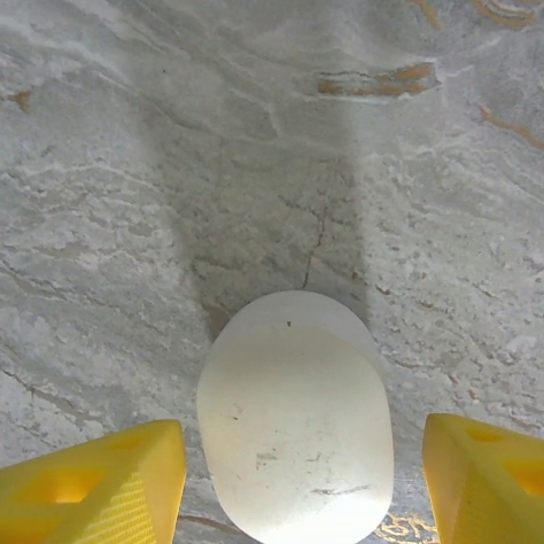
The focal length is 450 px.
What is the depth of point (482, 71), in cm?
9.0
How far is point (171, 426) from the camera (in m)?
0.09
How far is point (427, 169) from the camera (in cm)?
9.7
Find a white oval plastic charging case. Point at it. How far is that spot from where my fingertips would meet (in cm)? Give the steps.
Where the fingertips would meet: pixel (304, 438), depth ≈ 9.3 cm
White oval plastic charging case: pixel (292, 401), depth ≈ 8.4 cm
Ahead = object depth − fingertip depth = 8.4 − 9.3 = -0.9 cm
Right of the fingertips ≈ -0.3 cm
Down from the fingertips ≈ -1.1 cm
Distance = √(ahead² + right² + down²) = √((-0.9)² + (-0.3)² + (-1.1)²) = 1.5 cm
